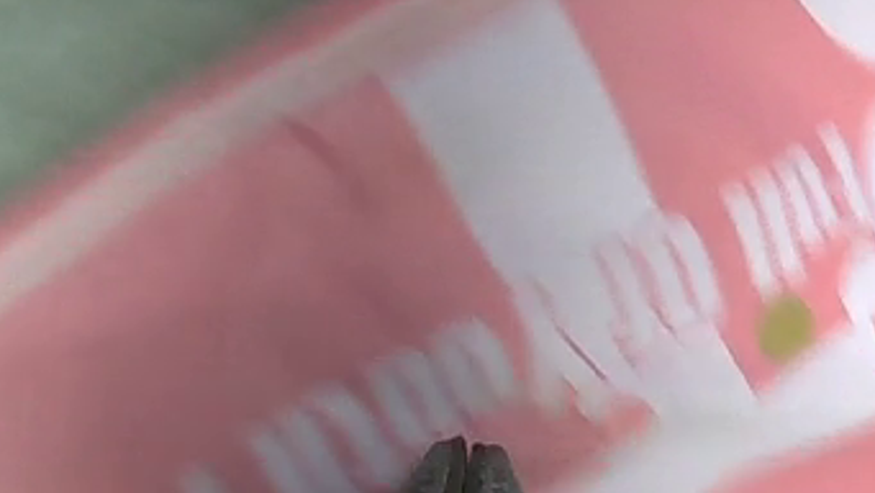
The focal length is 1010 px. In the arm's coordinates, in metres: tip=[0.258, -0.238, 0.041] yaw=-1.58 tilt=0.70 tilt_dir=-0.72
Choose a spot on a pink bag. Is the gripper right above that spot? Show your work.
Pink bag: pixel (835, 173)
Where the gripper would land: (390, 390)
Offset right in the picture ≈ 0.080 m
Offset up in the picture ≈ 0.034 m
Picture right, in the arm's axes = (cos(yaw), sin(yaw)) = (cos(-1.58), sin(-1.58)) = (-0.009, -1.000)
Picture up, in the arm's axes = (-sin(yaw), cos(yaw)) = (1.000, -0.009)
Move = offset right × picture right + offset up × picture up = 0.080 × (-0.009, -1.000) + 0.034 × (1.000, -0.009) = (0.033, -0.080) m
Goal = tip + move = (0.258, -0.238) + (0.033, -0.080) = (0.291, -0.318) m
Length of the move = √(0.033² + (-0.080)²) = 0.087 m
Lined up (within 0.02 m)? 0.087 ≥ 0.02, so no
